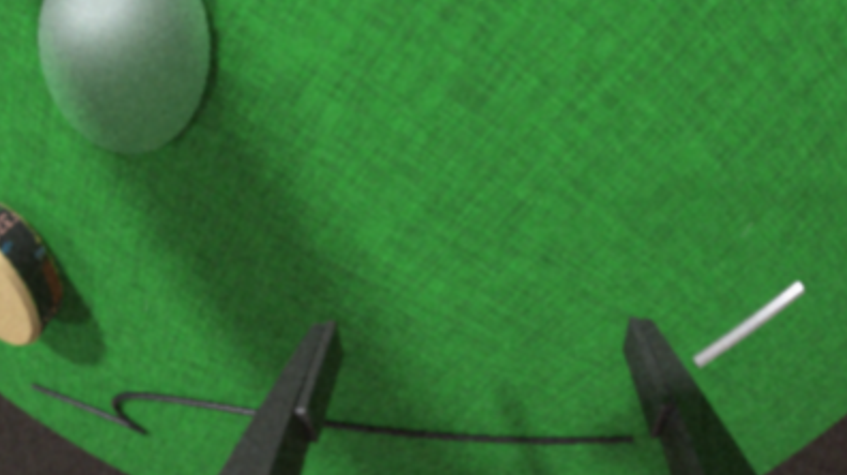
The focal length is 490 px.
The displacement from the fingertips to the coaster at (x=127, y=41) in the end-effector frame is 14 centimeters left, 7 centimeters up and 8 centimeters forward.
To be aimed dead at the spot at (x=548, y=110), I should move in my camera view up.
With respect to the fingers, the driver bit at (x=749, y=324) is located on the right.
